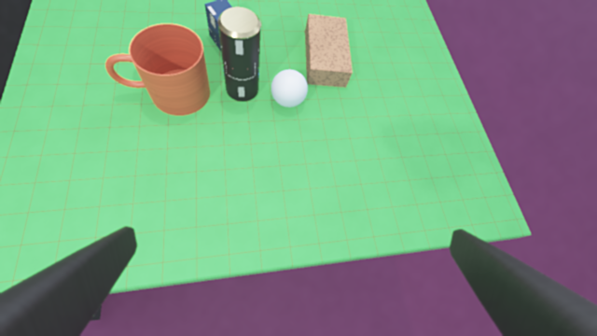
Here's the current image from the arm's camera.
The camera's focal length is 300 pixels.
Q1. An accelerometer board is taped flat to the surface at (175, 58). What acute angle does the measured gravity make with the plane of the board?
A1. 1°

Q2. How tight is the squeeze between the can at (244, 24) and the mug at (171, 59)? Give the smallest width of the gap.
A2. 2.3 centimeters

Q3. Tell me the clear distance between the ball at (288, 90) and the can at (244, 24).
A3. 2.1 centimeters

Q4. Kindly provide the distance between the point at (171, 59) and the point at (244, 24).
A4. 16.2 centimeters

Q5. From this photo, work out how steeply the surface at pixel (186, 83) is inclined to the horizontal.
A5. 90°

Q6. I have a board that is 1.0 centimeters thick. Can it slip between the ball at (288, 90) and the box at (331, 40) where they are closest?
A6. Yep

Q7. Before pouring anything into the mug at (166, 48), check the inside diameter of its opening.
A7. 8.8 centimeters

